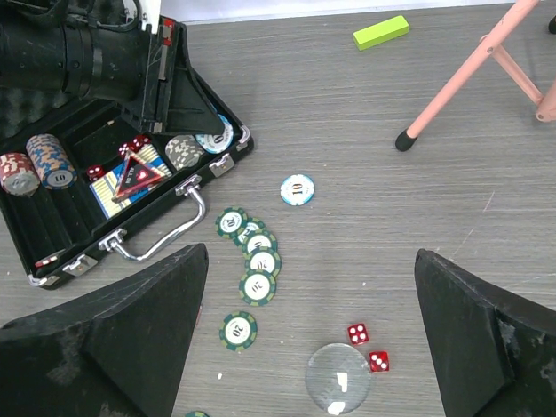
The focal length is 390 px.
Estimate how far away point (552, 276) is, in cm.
38.2
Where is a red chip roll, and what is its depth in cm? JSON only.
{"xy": [13, 169], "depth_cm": 47.5}
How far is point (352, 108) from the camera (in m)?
0.502
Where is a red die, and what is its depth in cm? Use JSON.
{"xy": [356, 331], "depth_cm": 37.6}
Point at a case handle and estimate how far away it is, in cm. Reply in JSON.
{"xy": [110, 244], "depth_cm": 43.0}
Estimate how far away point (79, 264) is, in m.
0.421
